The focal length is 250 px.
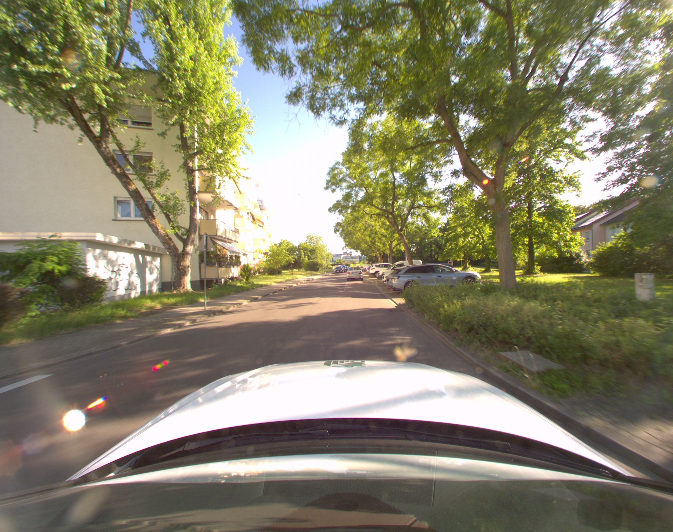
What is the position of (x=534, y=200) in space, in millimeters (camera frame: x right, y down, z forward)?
(16200, -5325, 21092)

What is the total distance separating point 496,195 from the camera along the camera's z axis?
7814 mm

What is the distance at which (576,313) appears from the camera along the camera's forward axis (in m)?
4.79

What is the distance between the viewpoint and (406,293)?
9.55 metres

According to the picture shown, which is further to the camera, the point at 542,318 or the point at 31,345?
the point at 31,345

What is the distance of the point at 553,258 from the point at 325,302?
28.6 metres

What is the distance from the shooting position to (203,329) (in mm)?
6810

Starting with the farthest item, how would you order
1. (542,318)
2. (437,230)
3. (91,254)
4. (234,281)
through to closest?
(437,230)
(234,281)
(91,254)
(542,318)

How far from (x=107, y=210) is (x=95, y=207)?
0.62 m

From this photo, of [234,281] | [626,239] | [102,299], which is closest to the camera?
[102,299]

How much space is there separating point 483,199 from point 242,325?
27.6ft

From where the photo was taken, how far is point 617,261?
17502 mm

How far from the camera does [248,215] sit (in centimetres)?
4484

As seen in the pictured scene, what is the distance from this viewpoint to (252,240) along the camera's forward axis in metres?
49.7

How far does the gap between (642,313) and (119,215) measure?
72.2 ft

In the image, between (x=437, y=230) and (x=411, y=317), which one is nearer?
(x=411, y=317)

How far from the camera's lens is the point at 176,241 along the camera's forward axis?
15.6 meters

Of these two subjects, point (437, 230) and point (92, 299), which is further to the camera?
point (437, 230)

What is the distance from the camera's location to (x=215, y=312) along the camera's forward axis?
32.0 ft

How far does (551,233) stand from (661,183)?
12.1 meters

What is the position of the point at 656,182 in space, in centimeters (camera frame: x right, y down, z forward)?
(1204, -307, 961)

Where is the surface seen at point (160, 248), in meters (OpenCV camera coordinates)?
(-11.07, -0.96, 15.38)

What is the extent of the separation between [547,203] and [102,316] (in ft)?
94.3
